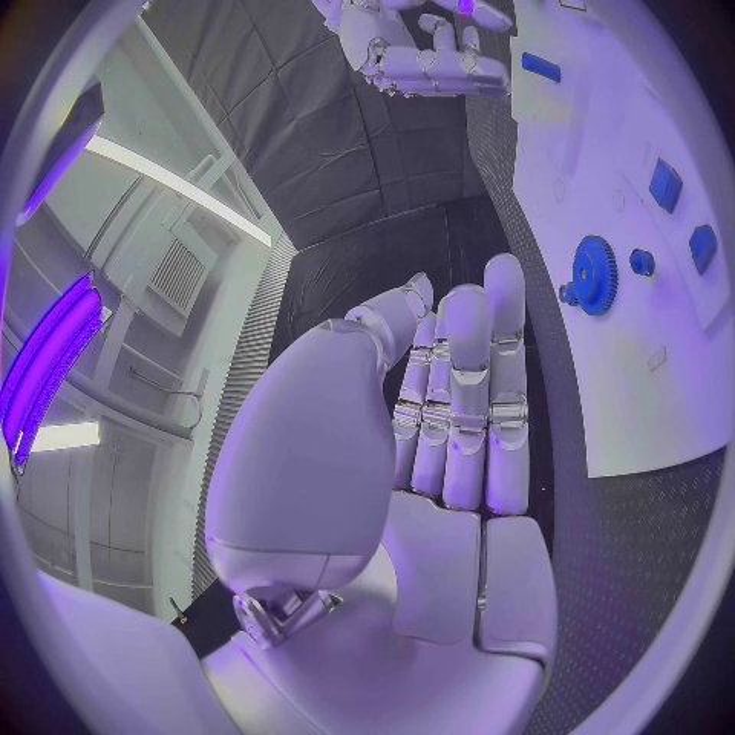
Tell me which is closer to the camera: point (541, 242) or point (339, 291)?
point (541, 242)

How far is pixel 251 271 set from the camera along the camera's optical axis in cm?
155.1

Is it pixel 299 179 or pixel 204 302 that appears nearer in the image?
pixel 299 179

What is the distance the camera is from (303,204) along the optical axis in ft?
3.500

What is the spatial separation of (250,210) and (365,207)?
2.089 meters

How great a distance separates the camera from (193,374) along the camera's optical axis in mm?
1385

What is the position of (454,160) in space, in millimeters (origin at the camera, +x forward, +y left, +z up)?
(808, -427, 860)

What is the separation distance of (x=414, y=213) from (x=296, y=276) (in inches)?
30.94

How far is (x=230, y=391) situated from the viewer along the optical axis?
1.148 meters

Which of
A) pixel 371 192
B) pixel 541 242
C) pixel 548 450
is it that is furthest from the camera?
pixel 371 192

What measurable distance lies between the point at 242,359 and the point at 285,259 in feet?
2.141

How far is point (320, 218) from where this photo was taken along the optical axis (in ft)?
3.744

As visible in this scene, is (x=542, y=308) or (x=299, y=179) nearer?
(x=542, y=308)

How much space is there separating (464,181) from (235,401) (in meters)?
1.669

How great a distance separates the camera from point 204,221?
1449 millimetres

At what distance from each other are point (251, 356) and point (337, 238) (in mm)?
801

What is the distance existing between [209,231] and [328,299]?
169.0 centimetres

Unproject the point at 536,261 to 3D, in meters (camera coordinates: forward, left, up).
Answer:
(0.233, -0.246, 0.128)

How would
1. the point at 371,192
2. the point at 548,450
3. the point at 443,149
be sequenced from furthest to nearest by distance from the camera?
the point at 371,192
the point at 443,149
the point at 548,450

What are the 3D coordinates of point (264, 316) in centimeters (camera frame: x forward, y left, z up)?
(123.6, 69.8, 27.7)

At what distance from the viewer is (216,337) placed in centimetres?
142.0

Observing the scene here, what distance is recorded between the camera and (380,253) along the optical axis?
3.340 ft

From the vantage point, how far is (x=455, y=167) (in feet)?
2.748
